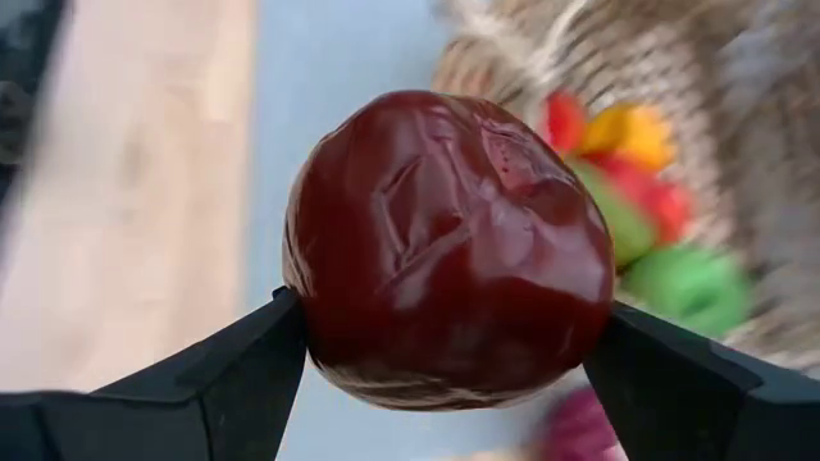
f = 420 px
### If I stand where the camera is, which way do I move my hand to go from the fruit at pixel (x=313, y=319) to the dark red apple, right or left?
Right

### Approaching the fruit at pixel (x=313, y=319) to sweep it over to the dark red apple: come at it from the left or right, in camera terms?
Left

